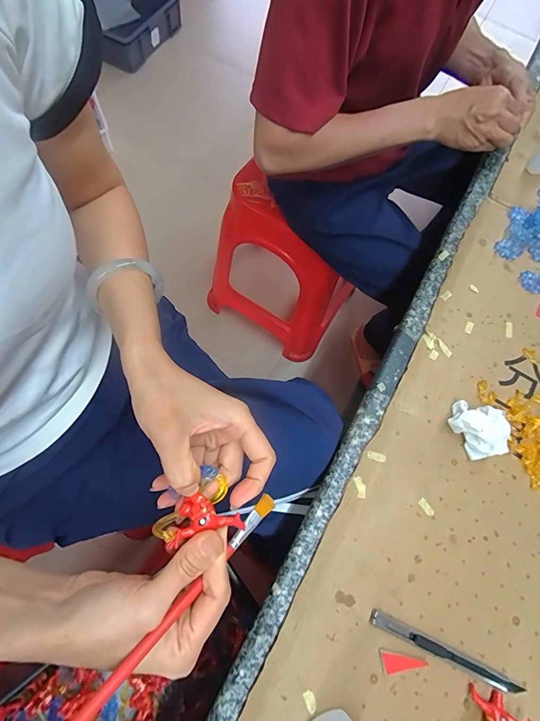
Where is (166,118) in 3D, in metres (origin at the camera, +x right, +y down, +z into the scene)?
(-0.491, -1.153, 1.691)

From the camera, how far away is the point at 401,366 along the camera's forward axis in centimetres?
40.5

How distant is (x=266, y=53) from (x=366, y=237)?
31.3 cm

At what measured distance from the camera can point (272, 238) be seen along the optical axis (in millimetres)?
820

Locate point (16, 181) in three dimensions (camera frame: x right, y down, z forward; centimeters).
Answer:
(-14.9, -10.5, 20.9)

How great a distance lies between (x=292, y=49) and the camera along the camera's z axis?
15.97 inches

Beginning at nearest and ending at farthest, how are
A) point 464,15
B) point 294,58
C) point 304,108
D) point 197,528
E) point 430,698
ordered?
point 197,528, point 430,698, point 294,58, point 304,108, point 464,15

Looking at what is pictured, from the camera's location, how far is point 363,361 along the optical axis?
1.045 metres

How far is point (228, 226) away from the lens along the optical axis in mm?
886

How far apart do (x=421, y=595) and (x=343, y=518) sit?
0.094m

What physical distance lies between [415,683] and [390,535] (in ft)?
0.371

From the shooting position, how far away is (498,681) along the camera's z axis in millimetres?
307

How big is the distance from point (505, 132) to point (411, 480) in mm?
455

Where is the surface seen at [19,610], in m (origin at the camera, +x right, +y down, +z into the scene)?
(-0.152, 0.152, 0.216)

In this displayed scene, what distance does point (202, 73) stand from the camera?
187.5 centimetres

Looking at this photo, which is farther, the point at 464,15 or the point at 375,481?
the point at 464,15

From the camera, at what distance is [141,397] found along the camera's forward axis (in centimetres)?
24.3

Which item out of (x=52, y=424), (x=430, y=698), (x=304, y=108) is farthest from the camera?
(x=304, y=108)

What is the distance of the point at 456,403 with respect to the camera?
15.00 inches

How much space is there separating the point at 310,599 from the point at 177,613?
0.441 feet

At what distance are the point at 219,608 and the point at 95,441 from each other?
26.2cm

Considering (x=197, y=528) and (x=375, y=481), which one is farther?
(x=375, y=481)

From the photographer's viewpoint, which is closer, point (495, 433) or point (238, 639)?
point (495, 433)
